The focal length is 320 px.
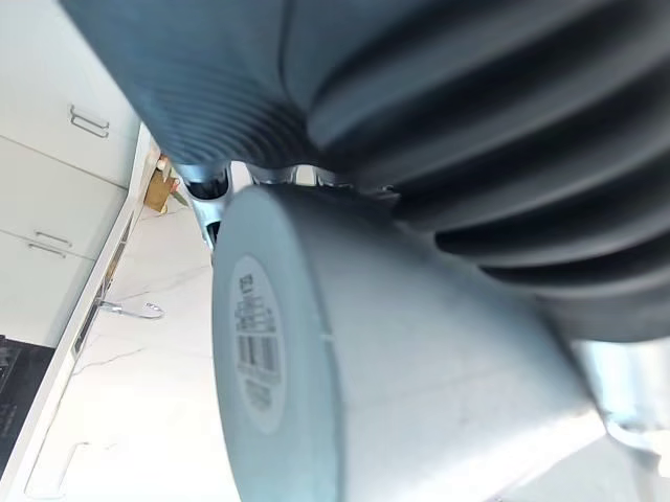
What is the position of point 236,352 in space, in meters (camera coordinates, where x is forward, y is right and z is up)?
(0.093, -0.031, -0.027)

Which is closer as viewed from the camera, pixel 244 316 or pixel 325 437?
pixel 325 437

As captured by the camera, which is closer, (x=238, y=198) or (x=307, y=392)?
(x=307, y=392)

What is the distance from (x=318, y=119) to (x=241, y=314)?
5.5cm

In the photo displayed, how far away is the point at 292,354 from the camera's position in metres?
0.07

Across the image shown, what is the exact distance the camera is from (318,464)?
0.06 m

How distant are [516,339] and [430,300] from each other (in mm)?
23

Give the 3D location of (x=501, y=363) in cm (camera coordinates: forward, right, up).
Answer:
(6.8, 3.5, -2.2)

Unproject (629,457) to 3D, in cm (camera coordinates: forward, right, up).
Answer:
(7.1, 6.6, -4.5)

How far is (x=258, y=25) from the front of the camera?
0.171ft

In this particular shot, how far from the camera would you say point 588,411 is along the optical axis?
0.238 ft

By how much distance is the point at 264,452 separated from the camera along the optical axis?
0.08 meters

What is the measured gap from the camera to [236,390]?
9.4cm

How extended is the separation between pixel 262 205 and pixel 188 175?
0.04 m

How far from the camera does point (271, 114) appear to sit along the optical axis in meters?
0.07

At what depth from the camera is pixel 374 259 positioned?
0.212 feet

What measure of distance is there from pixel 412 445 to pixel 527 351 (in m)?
0.03

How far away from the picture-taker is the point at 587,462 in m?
0.07

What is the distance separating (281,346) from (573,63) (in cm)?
7.1

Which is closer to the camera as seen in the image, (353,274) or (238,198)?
(353,274)

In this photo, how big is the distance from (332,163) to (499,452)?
0.07 meters
